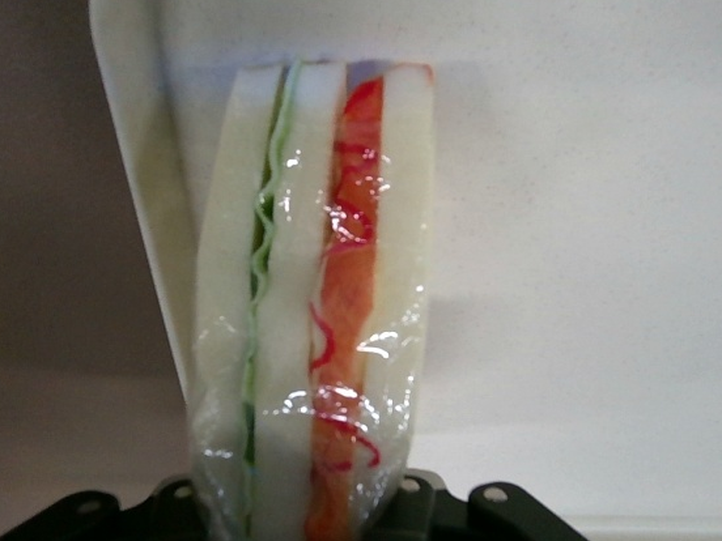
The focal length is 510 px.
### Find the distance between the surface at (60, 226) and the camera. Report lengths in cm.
15.9cm

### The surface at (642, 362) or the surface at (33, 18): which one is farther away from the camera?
the surface at (642, 362)

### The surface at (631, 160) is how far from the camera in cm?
14.3cm

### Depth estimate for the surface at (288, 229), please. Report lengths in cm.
10.9cm

